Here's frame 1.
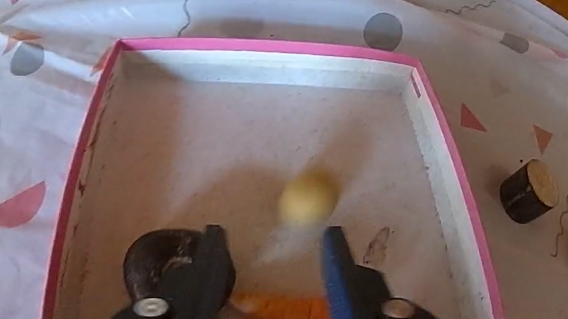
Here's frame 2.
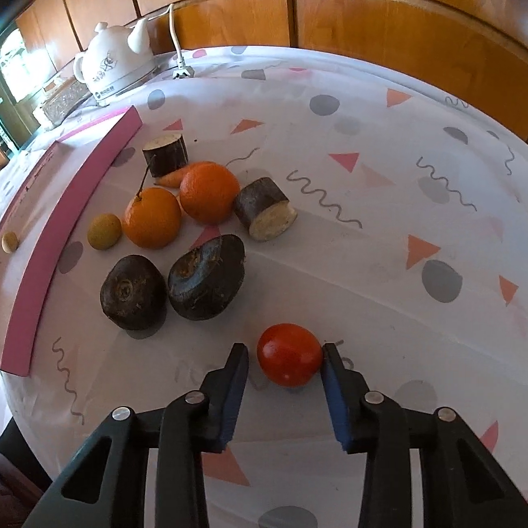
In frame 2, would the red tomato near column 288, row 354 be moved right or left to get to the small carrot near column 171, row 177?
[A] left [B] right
[A] left
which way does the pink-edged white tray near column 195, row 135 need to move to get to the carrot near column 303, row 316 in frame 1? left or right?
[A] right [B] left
[A] right
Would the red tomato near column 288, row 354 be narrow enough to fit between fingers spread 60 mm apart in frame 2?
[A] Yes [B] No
[A] Yes
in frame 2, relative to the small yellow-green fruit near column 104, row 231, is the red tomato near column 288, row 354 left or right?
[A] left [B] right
[B] right
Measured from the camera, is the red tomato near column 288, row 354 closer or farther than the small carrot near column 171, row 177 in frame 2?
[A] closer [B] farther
[A] closer
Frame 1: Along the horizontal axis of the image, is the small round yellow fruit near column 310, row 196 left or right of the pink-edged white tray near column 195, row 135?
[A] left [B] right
[B] right
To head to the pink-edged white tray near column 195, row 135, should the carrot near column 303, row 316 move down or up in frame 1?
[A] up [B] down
[A] up
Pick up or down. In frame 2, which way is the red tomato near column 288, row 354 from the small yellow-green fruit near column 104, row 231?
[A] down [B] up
[A] down
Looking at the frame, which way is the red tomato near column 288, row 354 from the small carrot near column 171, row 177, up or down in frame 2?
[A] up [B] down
[B] down
